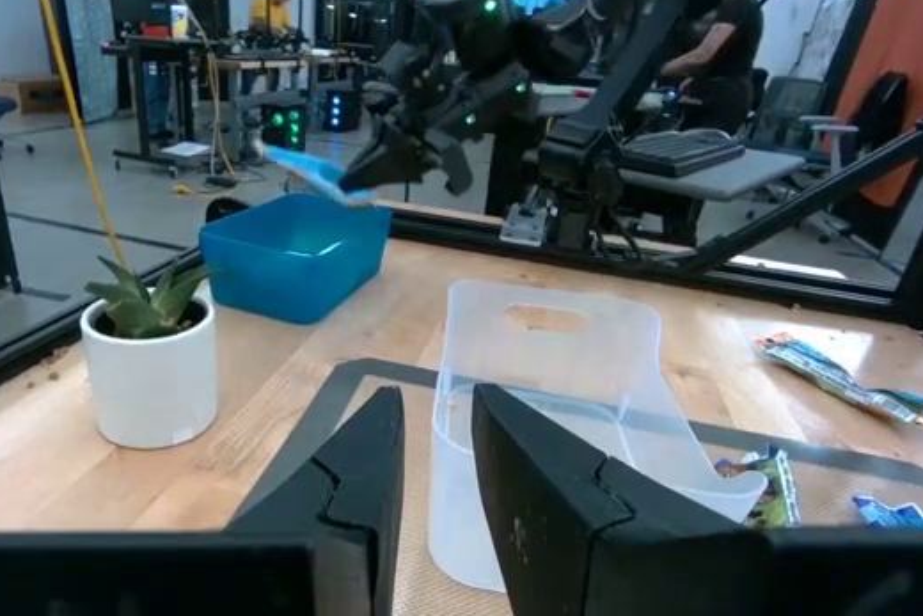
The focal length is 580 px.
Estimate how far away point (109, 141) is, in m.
3.898
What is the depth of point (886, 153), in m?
0.592
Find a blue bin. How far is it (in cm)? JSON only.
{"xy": [288, 270], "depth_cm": 50.2}
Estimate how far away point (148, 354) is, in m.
0.322
